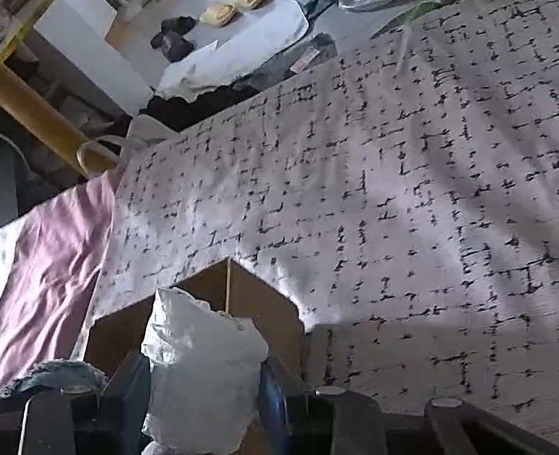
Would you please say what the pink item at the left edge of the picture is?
A piece of pink fabric.
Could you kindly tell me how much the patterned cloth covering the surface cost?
The photo can't show its price.
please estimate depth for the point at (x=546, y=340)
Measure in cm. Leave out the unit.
29.8
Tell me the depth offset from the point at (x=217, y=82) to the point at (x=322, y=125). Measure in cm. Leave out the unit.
-118.8
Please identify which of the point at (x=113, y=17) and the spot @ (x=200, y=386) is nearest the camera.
spot @ (x=200, y=386)
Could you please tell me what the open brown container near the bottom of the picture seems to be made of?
It seems to be made of cardboard.
